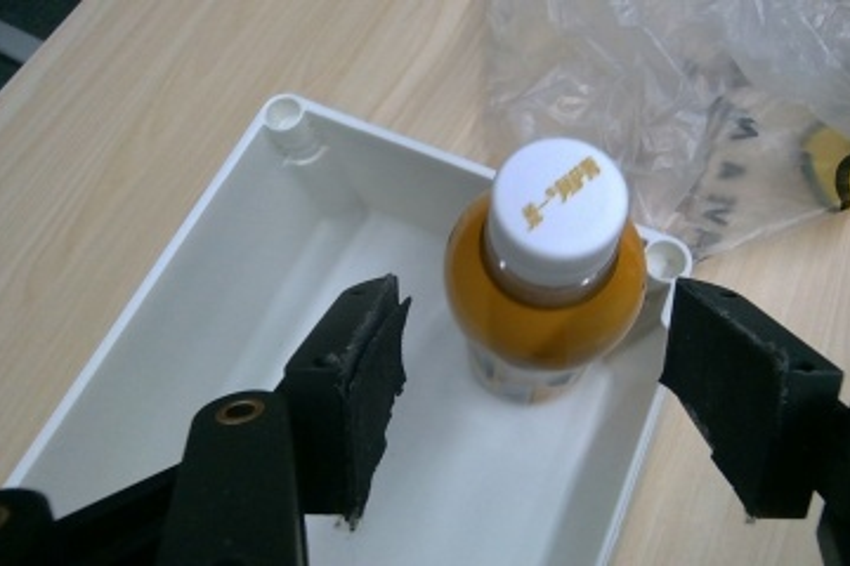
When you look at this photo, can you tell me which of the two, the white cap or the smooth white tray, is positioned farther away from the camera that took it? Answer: Out of the white cap and the smooth white tray, the one further from the camera is the smooth white tray.
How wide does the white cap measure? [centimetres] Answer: Measured across, the white cap comes to 2.7 centimeters.
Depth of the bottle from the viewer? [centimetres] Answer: The bottle appears at a camera distance of 11.1 centimeters.
